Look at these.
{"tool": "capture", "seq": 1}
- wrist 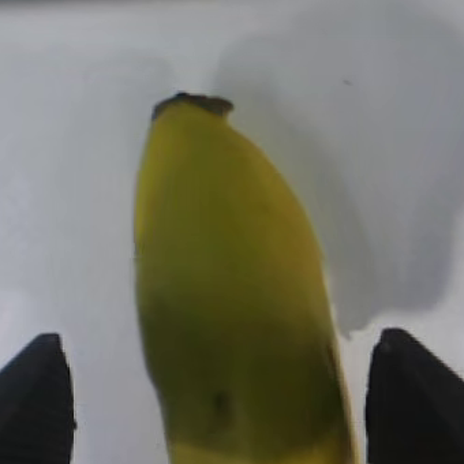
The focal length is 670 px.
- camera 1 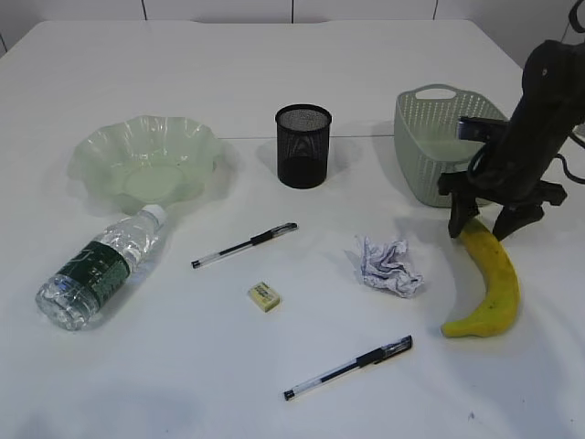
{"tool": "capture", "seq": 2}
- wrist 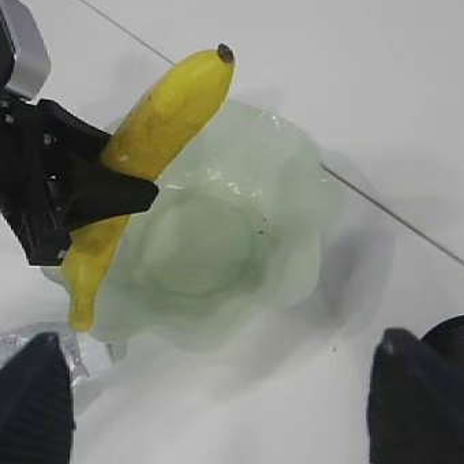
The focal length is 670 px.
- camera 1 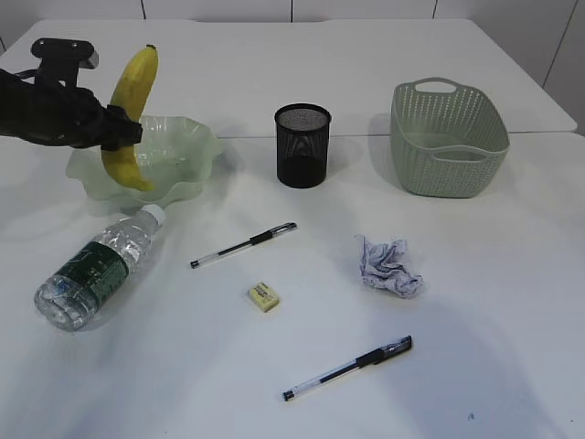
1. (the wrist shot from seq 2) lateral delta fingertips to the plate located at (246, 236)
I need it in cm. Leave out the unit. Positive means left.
-3.2
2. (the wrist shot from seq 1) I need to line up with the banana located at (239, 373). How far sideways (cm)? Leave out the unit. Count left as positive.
-0.4
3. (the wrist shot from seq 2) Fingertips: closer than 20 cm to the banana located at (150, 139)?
No
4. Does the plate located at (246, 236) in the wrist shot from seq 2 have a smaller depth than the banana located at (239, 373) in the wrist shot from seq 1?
No
